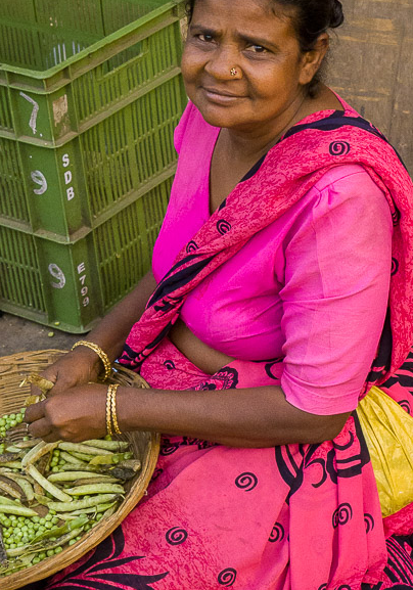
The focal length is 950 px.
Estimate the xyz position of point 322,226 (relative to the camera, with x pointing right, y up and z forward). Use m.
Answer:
(0.25, 0.15, 2.04)

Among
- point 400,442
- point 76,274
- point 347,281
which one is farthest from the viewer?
point 76,274

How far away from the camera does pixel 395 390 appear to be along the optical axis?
254cm

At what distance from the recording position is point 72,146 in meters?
3.43

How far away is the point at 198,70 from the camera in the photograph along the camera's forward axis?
2.10m

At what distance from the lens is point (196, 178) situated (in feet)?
8.22

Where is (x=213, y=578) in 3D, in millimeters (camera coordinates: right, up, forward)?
(16, -661, 2243)

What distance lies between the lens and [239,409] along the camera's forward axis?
7.24 ft

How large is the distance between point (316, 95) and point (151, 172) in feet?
5.67

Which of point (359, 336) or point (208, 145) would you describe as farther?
point (208, 145)

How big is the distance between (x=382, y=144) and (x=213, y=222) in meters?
0.44

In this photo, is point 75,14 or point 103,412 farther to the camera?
point 75,14

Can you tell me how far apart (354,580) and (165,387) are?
0.68m

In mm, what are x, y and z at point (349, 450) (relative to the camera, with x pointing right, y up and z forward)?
(345, -376, 2310)

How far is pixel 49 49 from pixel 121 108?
783mm

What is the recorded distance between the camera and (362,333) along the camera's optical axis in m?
2.08

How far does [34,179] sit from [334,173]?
1.74 meters

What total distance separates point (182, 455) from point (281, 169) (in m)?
0.79

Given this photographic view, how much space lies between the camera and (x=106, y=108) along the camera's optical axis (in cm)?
352

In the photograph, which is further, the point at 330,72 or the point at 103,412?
the point at 330,72

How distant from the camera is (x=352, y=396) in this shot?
2.15 m

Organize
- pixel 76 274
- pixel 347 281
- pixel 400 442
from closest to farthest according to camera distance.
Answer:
pixel 347 281
pixel 400 442
pixel 76 274

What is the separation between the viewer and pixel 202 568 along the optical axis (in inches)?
88.5
